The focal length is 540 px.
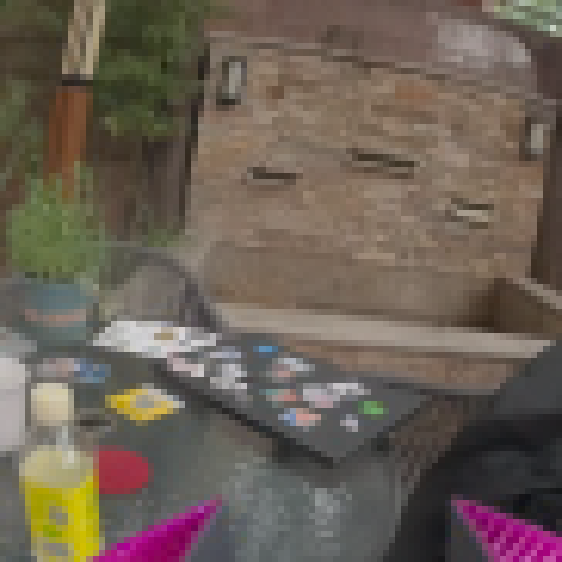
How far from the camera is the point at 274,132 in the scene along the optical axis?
134.61 inches

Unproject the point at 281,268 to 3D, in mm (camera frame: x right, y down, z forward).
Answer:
(-4, -85, 3658)

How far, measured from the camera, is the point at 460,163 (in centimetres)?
356.1

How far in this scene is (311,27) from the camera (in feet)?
10.860

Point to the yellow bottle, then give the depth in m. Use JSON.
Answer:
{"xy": [64, 490], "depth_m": 0.374}

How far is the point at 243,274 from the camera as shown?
364.5 centimetres

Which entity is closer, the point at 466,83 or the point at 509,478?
the point at 509,478

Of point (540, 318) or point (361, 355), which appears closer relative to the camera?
point (361, 355)

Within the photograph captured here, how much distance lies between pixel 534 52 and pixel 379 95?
1.274 meters

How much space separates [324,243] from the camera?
3638mm

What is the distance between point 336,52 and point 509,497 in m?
3.254

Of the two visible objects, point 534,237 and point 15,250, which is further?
point 534,237

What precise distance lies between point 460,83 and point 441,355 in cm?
220.2

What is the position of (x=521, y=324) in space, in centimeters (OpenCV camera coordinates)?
(161.4, 28.9, 338.1)

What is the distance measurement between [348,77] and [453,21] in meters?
0.893

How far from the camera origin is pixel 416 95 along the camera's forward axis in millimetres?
3416

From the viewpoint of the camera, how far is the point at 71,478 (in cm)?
38.0

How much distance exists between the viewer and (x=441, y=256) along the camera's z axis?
12.220 ft
